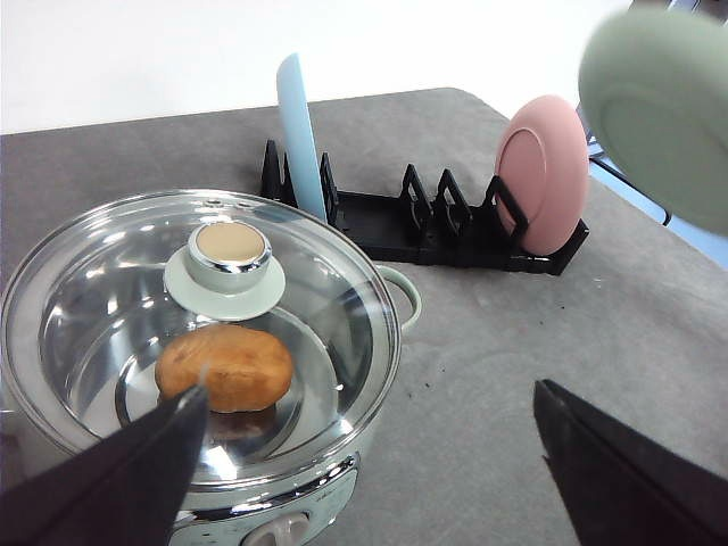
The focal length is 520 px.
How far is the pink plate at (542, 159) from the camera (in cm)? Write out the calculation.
Physical size ~ 19.0 cm
Edge pixels: (541, 97), (541, 254)
Apparent size = 254 - 97 = 157 px
Depth = focal length * physical size / apparent size = 520 * 19.0 / 157 = 62.9 cm
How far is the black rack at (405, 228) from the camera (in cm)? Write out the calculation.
Physical size ~ 10.7 cm
Edge pixels: (445, 264), (456, 183)
Apparent size = sqrt((456 - 445)**2 + (264 - 183)**2) = 82 px
Depth = focal length * physical size / apparent size = 520 * 10.7 / 82 = 67.9 cm
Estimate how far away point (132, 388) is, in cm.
39.2
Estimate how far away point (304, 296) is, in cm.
44.5
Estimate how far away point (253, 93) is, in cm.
82.2
